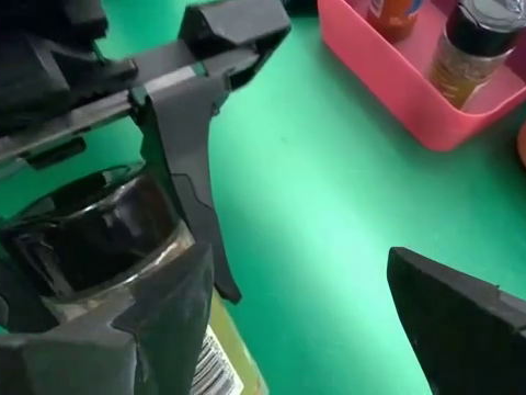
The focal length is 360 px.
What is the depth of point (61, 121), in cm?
11.4
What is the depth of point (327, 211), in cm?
28.0
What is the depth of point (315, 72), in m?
0.324
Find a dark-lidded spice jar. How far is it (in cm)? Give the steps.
Position in the image: (487, 22)
Endpoints: (447, 22), (504, 59)
Span in pixels = sqrt((504 - 447)^2 + (59 - 22)^2) = 68 px
Physical span ≈ 4.8 cm
Distance = focal length * physical span / span in pixels = 360 * 4.8 / 68 = 25.4 cm
